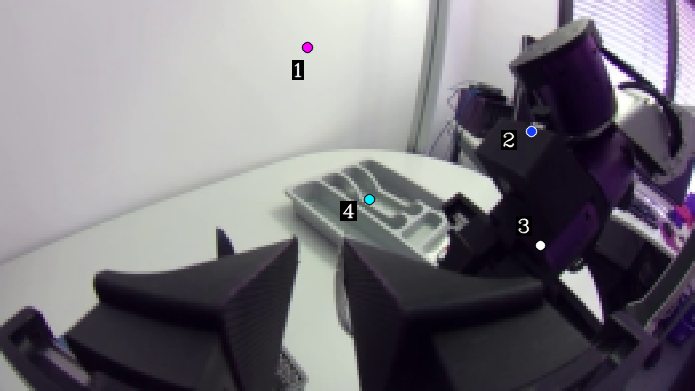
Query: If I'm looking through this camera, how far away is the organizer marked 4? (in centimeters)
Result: approximately 65.9 centimeters
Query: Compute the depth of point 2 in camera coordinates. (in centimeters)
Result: approximately 9.5 centimeters
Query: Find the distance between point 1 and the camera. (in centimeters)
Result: approximately 68.8 centimeters
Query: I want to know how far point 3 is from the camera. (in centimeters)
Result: approximately 10.6 centimeters
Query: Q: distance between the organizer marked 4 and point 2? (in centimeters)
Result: approximately 56.5 centimeters
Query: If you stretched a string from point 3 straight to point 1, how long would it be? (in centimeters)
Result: approximately 76.8 centimeters
